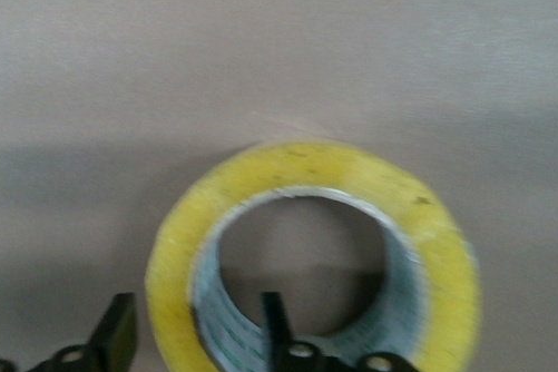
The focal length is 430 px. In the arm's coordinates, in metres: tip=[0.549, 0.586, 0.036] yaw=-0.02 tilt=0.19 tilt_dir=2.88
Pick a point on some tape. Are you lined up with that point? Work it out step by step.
Tape: at (422, 315)
Where the gripper would land: (198, 312)
Gap right in the picture ≈ 0.078 m
Gap up in the picture ≈ 0.009 m
Picture right, in the arm's axes = (cos(yaw), sin(yaw)) = (cos(-0.02), sin(-0.02)) = (1.000, -0.020)
Picture up, in the arm's axes = (-sin(yaw), cos(yaw)) = (0.020, 1.000)
Move = gap right × picture right + gap up × picture up = 0.078 × (1.000, -0.020) + 0.009 × (0.020, 1.000) = (0.078, 0.007) m
Goal = tip + move = (0.549, 0.586) + (0.078, 0.007) = (0.627, 0.593) m
Length of the move = √(0.078² + 0.007²) = 0.078 m
Lined up (within 0.02 m)? 0.078 ≥ 0.02, so no
